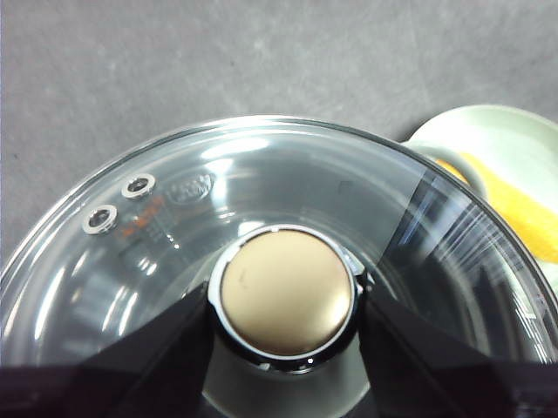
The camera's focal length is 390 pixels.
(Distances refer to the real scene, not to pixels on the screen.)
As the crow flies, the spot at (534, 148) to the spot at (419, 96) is 11.9 cm.
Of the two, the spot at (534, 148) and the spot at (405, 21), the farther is the spot at (405, 21).
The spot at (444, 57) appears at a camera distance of 43.2 cm.
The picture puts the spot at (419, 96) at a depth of 40.9 cm.
